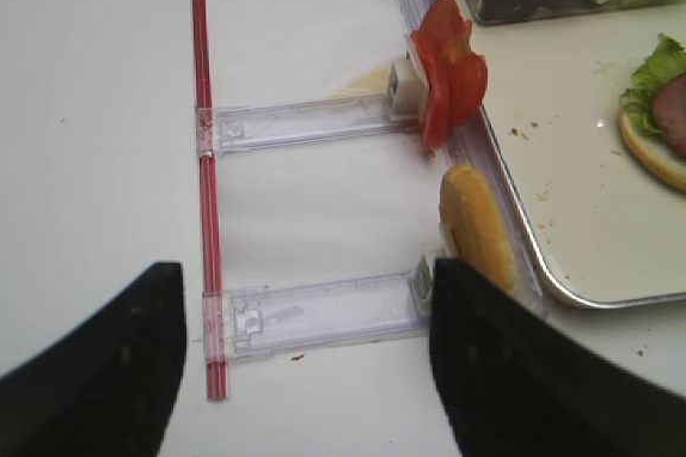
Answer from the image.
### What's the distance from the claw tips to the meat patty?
about 345 millimetres

